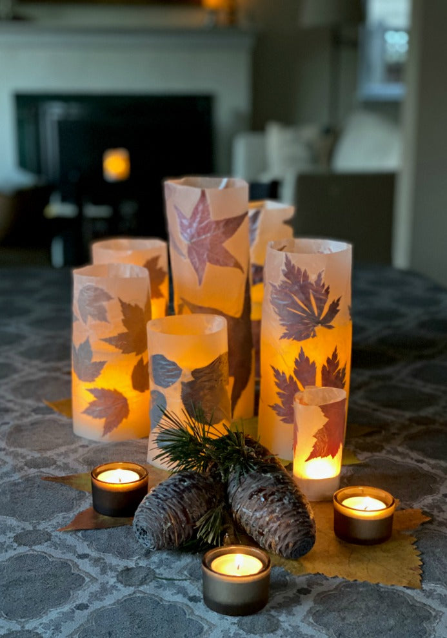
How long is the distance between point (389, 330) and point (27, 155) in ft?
14.5

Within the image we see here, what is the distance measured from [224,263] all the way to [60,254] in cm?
212

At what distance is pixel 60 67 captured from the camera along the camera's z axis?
509 cm

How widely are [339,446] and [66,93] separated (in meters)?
4.87

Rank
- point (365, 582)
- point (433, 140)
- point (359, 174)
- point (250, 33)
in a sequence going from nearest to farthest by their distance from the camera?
1. point (365, 582)
2. point (433, 140)
3. point (359, 174)
4. point (250, 33)

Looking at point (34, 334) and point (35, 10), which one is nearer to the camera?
point (34, 334)

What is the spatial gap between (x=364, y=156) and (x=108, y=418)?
3391 millimetres

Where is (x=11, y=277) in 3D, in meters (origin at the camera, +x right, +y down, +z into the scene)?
(-0.46, -0.09, 1.66)

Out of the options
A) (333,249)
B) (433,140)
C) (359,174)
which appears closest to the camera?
(333,249)

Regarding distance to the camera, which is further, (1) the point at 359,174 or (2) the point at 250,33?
(2) the point at 250,33

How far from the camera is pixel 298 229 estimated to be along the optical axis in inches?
136

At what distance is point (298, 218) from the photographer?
341cm

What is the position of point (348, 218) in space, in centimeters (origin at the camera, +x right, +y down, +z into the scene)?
(56, -45, 345)

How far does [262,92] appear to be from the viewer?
5.35 metres

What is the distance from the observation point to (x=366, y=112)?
4418 millimetres

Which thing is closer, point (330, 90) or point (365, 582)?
point (365, 582)

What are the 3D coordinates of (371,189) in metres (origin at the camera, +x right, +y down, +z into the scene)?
(0.66, -0.57, 3.40)

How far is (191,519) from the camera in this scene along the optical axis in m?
0.61

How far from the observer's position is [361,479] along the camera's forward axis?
0.78 meters

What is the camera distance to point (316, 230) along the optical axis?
3.45m

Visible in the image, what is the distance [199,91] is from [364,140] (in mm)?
1532

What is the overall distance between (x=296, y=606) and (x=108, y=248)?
612 millimetres

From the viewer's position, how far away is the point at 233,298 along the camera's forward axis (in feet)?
2.93
